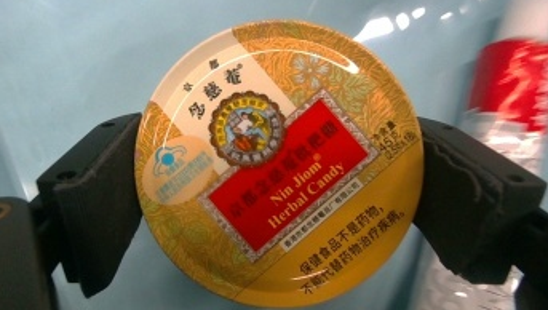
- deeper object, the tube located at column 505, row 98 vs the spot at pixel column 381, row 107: The tube located at column 505, row 98
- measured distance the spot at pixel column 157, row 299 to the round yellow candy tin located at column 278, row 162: 7.7 centimetres
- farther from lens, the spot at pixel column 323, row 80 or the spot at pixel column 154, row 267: The spot at pixel column 154, row 267
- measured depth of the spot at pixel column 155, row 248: 11.8 centimetres
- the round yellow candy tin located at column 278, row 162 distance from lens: 7.5 centimetres
